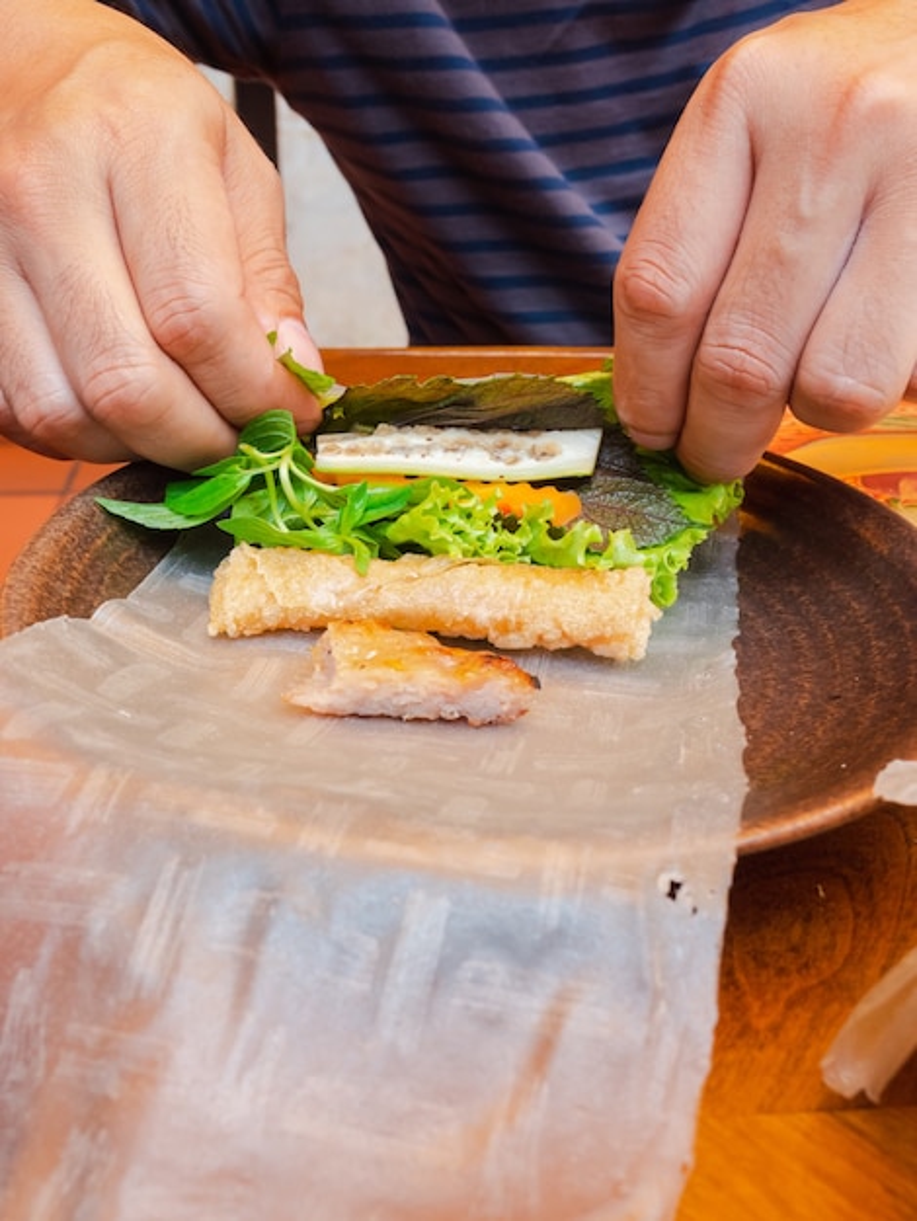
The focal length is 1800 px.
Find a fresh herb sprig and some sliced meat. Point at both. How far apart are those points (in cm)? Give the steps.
Fresh herb sprig: at (274, 498), depth: about 47.6 cm
Sliced meat: at (408, 677), depth: about 41.1 cm
Offset across the image: about 5.9 cm
Depth offset = 47.6 - 41.1 = 6.5 cm
Total distance = sqrt(offset across the image^2 + depth offset^2) = sqrt(5.9^2 + 6.5^2) = 8.8 cm
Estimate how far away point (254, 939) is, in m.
0.34
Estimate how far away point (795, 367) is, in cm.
44.3
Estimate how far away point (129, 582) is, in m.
0.47
